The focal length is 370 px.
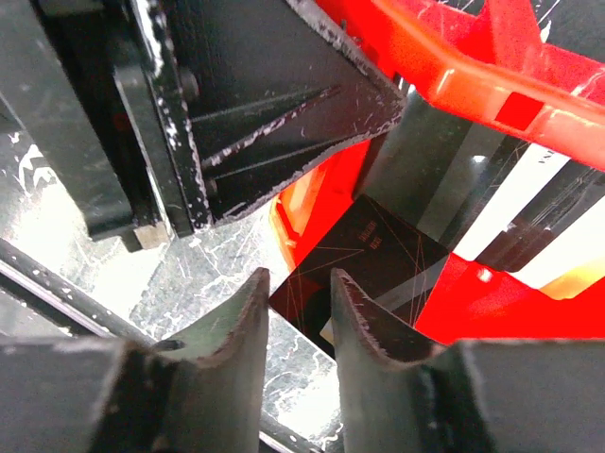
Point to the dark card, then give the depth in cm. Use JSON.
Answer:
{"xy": [378, 254], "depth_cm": 16.1}

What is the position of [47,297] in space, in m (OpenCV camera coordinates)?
(-0.197, 0.051, 0.279)

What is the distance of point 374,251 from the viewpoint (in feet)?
0.532

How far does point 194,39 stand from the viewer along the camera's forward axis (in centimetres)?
7.4

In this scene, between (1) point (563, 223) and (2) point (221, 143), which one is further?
(1) point (563, 223)

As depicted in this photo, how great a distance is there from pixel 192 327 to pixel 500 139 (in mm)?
147

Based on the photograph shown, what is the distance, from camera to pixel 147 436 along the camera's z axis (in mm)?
40

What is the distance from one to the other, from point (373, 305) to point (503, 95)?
6.1cm

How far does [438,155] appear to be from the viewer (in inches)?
6.82

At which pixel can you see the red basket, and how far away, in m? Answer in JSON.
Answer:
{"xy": [473, 75], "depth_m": 0.072}

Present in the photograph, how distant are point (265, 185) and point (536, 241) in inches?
5.41

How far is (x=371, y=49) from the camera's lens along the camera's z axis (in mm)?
102

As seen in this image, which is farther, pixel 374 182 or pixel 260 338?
pixel 374 182

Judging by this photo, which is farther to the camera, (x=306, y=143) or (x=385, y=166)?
(x=385, y=166)

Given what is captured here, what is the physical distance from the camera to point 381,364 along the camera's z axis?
5.0cm

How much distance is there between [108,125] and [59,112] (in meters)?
0.012

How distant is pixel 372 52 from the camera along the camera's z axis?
0.103 m

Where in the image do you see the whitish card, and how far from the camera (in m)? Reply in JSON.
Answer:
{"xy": [520, 203], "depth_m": 0.166}

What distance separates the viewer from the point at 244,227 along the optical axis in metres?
0.225

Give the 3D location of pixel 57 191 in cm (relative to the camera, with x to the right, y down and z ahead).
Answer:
(-16.3, -2.6, 24.0)
